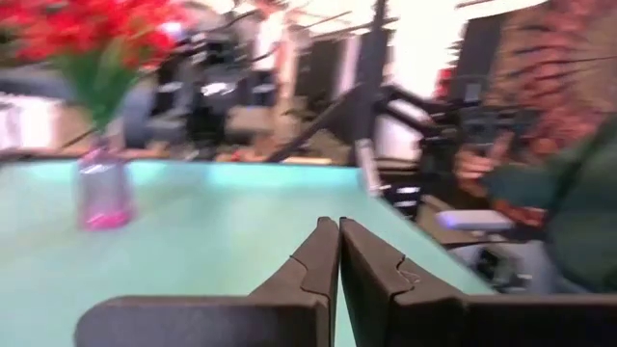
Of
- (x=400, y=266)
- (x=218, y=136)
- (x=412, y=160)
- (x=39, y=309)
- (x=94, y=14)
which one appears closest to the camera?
(x=400, y=266)

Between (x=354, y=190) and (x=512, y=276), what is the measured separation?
37.8 cm

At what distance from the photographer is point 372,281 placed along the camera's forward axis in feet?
0.223

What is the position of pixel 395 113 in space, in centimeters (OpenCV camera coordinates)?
(24.4, -18.3, 90.2)

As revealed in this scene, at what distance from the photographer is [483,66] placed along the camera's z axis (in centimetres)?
245.9

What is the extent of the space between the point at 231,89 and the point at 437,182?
26.08 inches

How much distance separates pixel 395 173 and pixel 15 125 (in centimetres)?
117.4

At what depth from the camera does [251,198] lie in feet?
1.982

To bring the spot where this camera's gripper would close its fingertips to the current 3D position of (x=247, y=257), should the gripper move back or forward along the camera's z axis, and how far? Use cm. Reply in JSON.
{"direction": "forward", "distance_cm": 31.0}

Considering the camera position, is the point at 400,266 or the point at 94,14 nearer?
the point at 400,266

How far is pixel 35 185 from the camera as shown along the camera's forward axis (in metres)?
0.526

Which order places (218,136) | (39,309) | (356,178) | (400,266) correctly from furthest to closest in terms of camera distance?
(356,178)
(218,136)
(39,309)
(400,266)

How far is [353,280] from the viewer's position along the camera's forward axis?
8.4cm

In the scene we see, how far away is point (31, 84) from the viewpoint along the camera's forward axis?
2.767ft

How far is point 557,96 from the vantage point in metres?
1.887

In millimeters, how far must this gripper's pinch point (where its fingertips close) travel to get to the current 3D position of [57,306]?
336

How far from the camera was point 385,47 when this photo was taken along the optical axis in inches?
28.77

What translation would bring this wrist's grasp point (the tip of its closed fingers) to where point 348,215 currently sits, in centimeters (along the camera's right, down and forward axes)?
(6.1, 5.5, 48.5)

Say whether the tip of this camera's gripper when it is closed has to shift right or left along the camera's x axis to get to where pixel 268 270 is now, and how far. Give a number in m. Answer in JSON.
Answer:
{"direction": "left", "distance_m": 0.065}

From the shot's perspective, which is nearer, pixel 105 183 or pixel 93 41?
pixel 93 41

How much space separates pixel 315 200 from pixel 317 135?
0.242 metres

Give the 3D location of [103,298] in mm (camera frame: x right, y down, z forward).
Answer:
(-213, 125, 317)

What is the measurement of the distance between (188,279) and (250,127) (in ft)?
2.227

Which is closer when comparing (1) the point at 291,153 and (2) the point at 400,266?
(2) the point at 400,266

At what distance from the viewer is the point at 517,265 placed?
40.1 cm

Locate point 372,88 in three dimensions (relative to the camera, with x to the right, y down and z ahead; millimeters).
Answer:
(149, -215, 758)

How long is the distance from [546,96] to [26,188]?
2487 millimetres
